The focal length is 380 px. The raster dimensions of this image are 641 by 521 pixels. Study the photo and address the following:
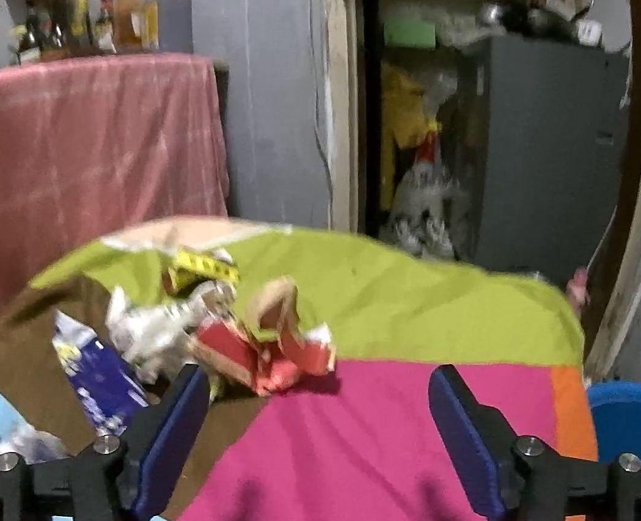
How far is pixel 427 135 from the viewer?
1553 millimetres

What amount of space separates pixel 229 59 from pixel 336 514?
2.563 ft

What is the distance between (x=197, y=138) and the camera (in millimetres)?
605

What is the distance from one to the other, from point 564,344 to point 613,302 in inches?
30.16

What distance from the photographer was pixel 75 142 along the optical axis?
359 mm

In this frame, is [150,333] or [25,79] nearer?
[150,333]

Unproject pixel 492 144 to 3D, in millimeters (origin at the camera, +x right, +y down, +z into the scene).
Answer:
(485, -330, 950)

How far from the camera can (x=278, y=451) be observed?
0.558 feet

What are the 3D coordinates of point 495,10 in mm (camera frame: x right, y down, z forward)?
(887, -1271, 1442)

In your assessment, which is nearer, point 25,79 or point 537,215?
point 25,79

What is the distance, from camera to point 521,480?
0.202 ft

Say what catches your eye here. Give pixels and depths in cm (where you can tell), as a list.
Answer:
- grey cabinet (545, 138): 90.3 cm
- red carton (271, 346)

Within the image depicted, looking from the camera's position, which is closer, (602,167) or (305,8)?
(305,8)

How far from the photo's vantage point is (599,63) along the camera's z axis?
76.0 cm

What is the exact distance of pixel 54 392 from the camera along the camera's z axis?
192 millimetres

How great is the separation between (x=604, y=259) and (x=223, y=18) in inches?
42.36

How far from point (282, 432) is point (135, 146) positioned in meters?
0.441

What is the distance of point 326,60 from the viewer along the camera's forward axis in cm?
65.3
